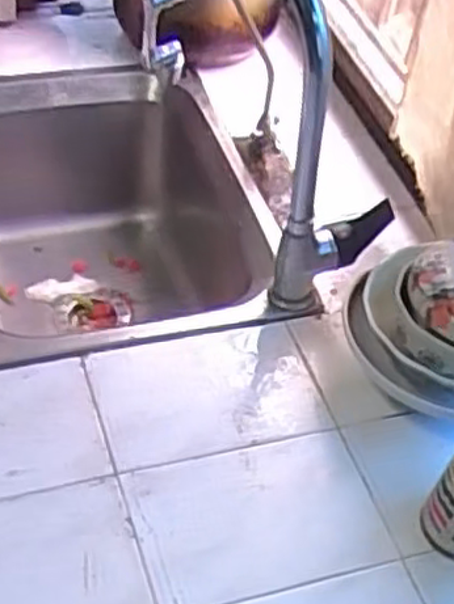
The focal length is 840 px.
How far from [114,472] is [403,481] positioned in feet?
0.870

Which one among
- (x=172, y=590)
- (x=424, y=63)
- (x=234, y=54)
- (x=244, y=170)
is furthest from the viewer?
(x=234, y=54)

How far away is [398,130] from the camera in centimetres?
102.0

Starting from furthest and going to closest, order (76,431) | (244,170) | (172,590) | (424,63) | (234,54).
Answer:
1. (234,54)
2. (244,170)
3. (424,63)
4. (76,431)
5. (172,590)

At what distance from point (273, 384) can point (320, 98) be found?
269 mm

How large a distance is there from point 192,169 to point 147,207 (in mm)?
89

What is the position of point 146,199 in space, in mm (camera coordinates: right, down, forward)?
(-115, -140, 1231)

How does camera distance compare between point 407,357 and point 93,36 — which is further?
point 93,36

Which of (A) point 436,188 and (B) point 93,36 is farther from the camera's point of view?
(B) point 93,36

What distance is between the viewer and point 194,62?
1.179 metres

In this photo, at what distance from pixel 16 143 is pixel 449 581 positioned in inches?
30.80

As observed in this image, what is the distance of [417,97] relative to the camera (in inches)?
39.22

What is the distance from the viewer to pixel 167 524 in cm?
71.3

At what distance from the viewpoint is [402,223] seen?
102.6 centimetres

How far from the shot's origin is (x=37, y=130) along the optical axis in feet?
3.761

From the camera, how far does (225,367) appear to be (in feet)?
2.786

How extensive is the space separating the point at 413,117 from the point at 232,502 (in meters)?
0.510

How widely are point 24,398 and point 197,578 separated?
0.248 metres

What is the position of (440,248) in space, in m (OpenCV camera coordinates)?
(0.201, -0.048, 0.825)

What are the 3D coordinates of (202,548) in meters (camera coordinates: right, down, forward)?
(-0.021, 0.212, 0.702)

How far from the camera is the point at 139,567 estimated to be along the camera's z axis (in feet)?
2.229

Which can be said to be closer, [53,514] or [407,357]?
[53,514]

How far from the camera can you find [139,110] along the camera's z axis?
1.162m
